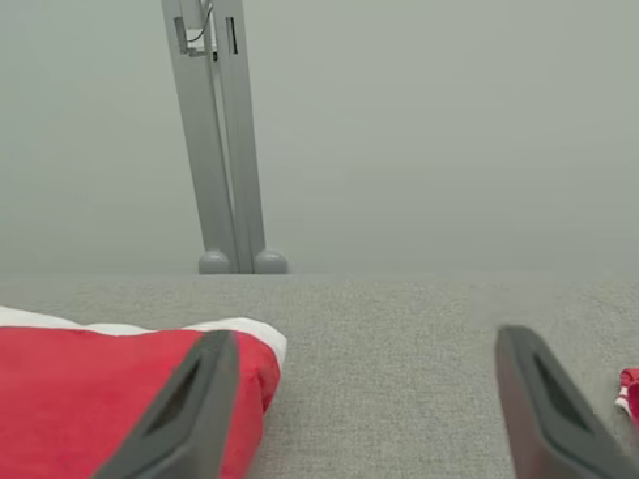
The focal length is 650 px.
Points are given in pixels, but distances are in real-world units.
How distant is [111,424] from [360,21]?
0.508m

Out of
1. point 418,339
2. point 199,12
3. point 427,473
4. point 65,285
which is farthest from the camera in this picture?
point 199,12

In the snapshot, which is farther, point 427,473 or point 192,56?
point 192,56

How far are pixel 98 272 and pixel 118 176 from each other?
5.22 inches

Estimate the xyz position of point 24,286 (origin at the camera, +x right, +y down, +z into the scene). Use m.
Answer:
(-0.213, 0.035, 0.471)

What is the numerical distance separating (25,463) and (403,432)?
16.7 cm

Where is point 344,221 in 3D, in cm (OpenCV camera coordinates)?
(2.9, -2.0, 75.3)

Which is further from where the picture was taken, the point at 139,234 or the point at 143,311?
the point at 139,234

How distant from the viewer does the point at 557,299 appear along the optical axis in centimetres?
42.6

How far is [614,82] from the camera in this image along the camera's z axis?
0.656 m

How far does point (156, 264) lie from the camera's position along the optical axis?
2.631 feet

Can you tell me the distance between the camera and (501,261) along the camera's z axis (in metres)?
0.756

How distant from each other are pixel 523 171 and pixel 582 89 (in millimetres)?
101

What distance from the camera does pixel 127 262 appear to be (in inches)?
31.65

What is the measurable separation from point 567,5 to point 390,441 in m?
0.503

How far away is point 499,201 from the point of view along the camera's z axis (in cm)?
72.4

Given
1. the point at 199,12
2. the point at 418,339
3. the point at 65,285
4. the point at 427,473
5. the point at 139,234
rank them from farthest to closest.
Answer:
1. the point at 139,234
2. the point at 199,12
3. the point at 65,285
4. the point at 418,339
5. the point at 427,473

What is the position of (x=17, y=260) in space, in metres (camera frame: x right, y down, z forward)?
(-0.375, 0.027, 0.814)

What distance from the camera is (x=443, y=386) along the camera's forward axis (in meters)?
0.340

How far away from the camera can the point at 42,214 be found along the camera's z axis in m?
0.784

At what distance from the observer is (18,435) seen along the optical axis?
25.7cm

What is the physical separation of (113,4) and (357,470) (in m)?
0.561

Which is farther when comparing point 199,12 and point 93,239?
point 93,239
